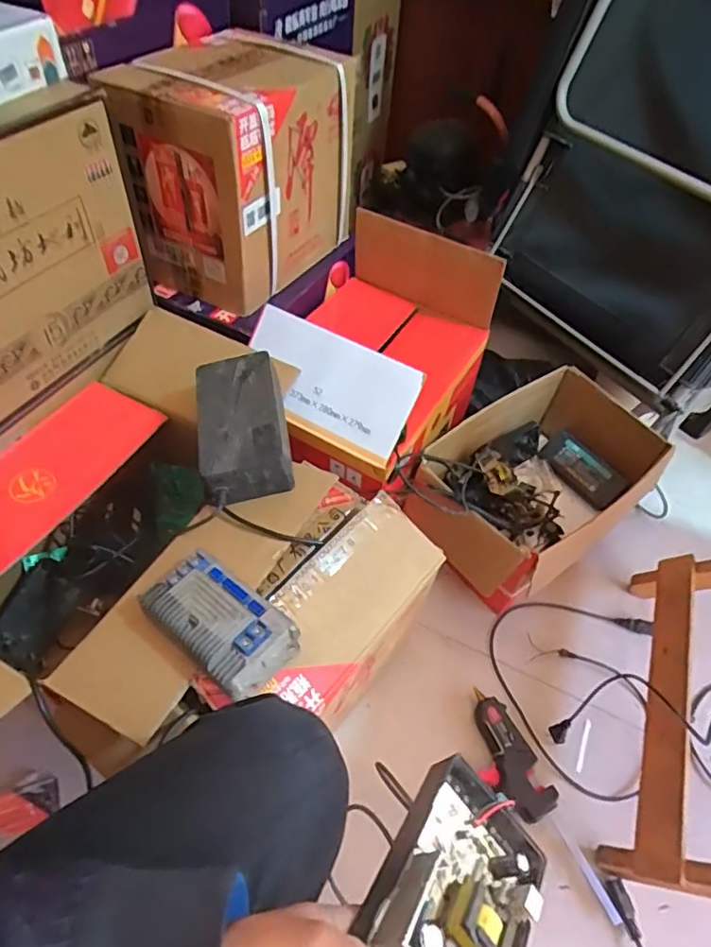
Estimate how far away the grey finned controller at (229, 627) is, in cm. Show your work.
Endpoints: (170, 571), (276, 673)
Actual size ≈ 15.3 cm
Apparent size = √((276 − 170)² + (673 − 571)²) = 147 px
Focal length ≈ 570 px
Distance = focal length × actual size / apparent size = 570 × 15.3 / 147 = 59.3 cm
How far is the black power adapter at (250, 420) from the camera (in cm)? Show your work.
Endpoints: (228, 358), (251, 500)
Actual size ≈ 18.7 cm
Apparent size = √((251 − 228)² + (500 − 358)²) = 144 px
Distance = focal length × actual size / apparent size = 570 × 18.7 / 144 = 74.0 cm
